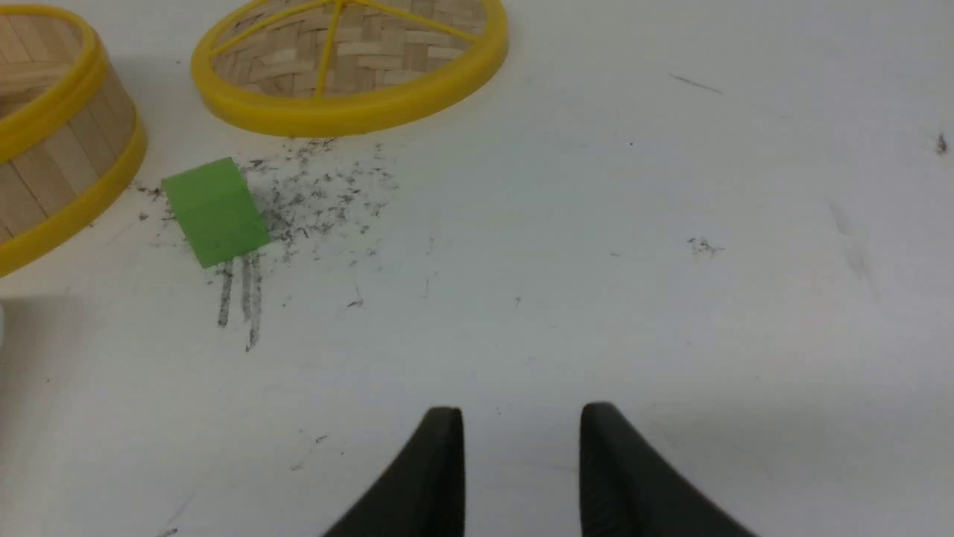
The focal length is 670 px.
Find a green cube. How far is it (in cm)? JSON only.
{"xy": [217, 212], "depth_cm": 31.5}
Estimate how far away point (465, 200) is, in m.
0.35
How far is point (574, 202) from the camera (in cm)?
33.9
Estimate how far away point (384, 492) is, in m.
0.09
